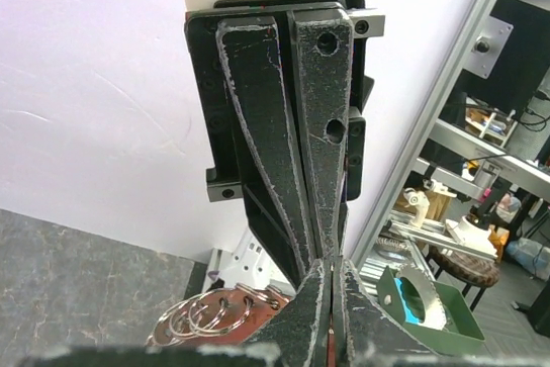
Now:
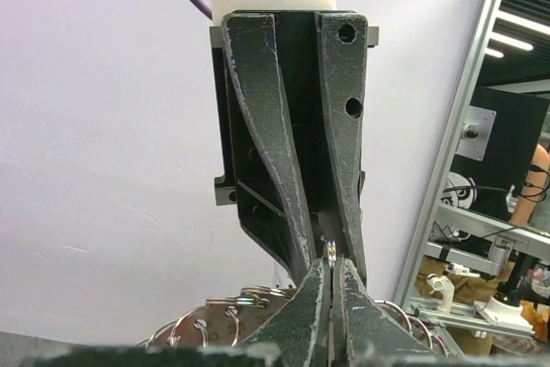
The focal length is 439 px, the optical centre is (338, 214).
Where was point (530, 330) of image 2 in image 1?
[493, 253]
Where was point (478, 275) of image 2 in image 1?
[455, 195]
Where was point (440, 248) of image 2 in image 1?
[427, 164]
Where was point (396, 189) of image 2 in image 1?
[395, 97]
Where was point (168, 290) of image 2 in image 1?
[139, 174]
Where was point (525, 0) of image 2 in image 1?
out of view
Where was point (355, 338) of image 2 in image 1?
on the gripper
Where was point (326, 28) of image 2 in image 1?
moved
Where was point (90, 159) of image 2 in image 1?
[53, 13]
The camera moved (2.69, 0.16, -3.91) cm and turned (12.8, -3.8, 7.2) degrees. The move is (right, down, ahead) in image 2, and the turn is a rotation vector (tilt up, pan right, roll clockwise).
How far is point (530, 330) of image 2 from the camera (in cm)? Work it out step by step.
Match in image 1: (493, 253)
Lens distortion: small
Without the rotation = (493, 253) rotated by (-12.8, 3.8, -7.2) degrees = (544, 334)
Disparity in x = 544 - 530 = 14 px
Pixels from centre = 544 - 338 = 206 px
Depth = (focal length × move right - pixels from centre × move ahead) / disparity = (439 × 2.69 - 206 × (-3.91)) / 14 = (1180.91 - (-805.46)) / 14 = 1986.37 / 14 = 141.9 cm
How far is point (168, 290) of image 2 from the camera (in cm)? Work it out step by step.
Match in image 1: (139, 174)
Lens distortion: small
Without the rotation = (139, 174) rotated by (-12.8, 3.8, -7.2) degrees = (174, 295)
Disparity in x = 174 - 168 = 6 px, too small to triangulate
Depth ≈ 87.3 cm
